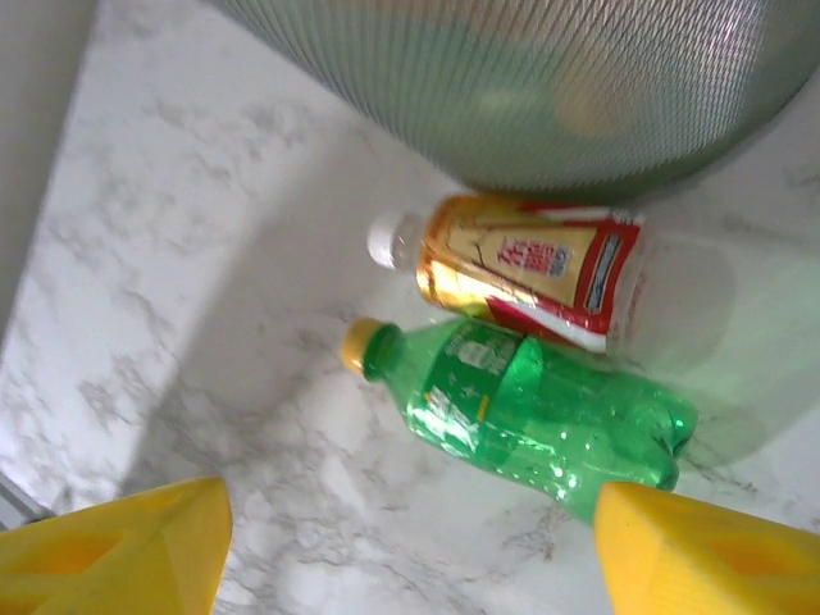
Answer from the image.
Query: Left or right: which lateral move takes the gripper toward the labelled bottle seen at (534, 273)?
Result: right
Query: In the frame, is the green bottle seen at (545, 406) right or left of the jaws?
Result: right
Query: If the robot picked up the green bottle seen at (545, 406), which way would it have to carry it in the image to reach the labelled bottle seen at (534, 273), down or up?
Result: up
